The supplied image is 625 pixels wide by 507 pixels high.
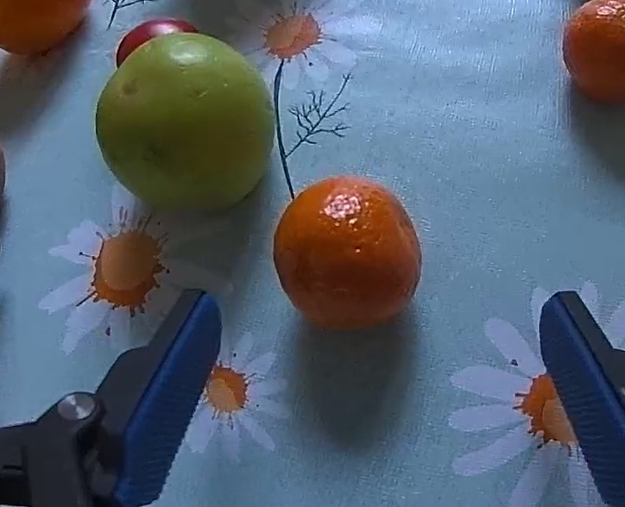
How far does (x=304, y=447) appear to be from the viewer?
0.133 metres

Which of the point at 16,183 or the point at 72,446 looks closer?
the point at 72,446

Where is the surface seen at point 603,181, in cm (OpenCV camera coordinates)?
(8.8, -2.0, 14.2)

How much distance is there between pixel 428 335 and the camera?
13.8 centimetres

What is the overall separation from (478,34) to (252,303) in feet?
0.399

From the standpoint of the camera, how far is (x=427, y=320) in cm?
13.9

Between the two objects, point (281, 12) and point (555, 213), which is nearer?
point (555, 213)

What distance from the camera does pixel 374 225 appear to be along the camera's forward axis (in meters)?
0.118

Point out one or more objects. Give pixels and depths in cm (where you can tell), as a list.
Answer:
- red plum (155, 35)
- light blue daisy cloth (462, 439): 12.6 cm
- green apple (186, 122): 12.9 cm
- small mandarin (347, 251): 11.7 cm

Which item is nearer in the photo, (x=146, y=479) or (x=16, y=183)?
(x=146, y=479)

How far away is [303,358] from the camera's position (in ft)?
0.468

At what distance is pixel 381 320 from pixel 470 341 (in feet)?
0.090

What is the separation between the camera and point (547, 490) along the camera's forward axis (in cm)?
11.6

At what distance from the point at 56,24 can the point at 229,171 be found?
0.426ft

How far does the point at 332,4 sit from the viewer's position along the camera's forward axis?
7.50 inches

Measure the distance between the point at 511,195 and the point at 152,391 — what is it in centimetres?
11.3

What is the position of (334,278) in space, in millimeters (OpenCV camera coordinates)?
(5, 6, 118)

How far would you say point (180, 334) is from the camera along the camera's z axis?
0.332 ft
